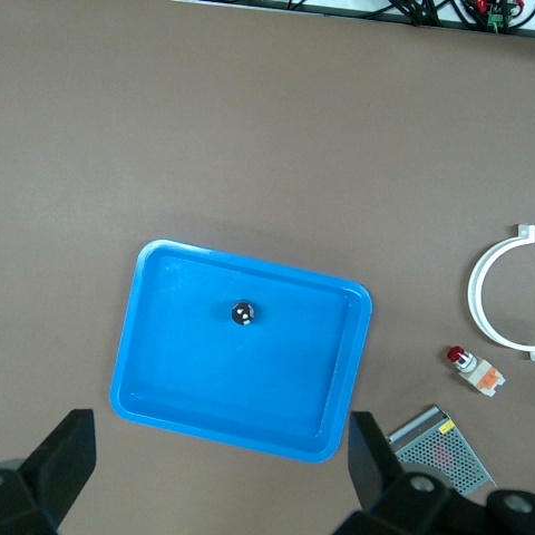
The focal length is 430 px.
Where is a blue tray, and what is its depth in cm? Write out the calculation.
Pixel: (263, 385)
Edge pixels: (124, 324), (354, 377)
Apparent size = sqrt((354 - 124)^2 + (377 - 324)^2) = 236 px
True size: about 33.1 cm
Depth = focal length * true size / apparent size = 430 * 33.1 / 236 = 60.3 cm
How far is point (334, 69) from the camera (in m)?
0.615
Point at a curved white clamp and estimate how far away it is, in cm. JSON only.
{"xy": [526, 231], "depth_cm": 60.2}
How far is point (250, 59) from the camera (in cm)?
61.6
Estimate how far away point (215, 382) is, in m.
0.635
